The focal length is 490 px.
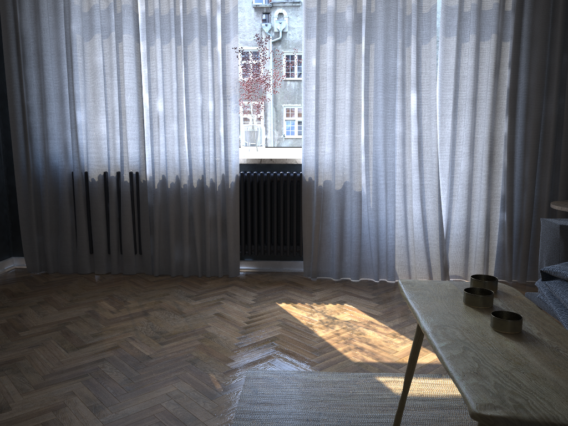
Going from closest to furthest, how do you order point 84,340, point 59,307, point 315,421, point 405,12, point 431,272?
point 315,421
point 84,340
point 59,307
point 405,12
point 431,272

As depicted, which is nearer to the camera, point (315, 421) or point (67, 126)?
point (315, 421)

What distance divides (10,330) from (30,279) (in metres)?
1.03

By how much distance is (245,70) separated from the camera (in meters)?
3.67

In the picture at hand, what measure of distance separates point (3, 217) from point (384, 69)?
2954 mm

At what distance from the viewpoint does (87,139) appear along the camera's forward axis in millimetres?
3413

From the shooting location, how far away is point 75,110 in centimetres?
342

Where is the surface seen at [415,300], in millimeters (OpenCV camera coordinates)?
(340, 206, 1276)

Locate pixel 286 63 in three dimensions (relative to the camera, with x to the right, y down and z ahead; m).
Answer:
(0.02, -1.09, 3.40)

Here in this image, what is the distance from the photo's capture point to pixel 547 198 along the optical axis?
3.25 meters

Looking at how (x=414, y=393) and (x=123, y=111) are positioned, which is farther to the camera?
(x=123, y=111)

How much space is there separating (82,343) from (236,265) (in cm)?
134

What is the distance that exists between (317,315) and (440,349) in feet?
5.84

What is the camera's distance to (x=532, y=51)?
316 cm

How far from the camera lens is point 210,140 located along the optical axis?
3363 millimetres

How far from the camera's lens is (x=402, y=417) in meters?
1.71

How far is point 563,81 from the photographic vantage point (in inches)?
126

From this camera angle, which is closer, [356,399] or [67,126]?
[356,399]

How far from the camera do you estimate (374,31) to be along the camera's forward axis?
3168 millimetres

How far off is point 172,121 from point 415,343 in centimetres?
249

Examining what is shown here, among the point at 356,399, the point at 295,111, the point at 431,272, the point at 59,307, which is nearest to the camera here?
the point at 356,399

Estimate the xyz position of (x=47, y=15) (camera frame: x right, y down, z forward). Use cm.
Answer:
(-160, -139, 333)

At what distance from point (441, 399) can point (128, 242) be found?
7.96 feet
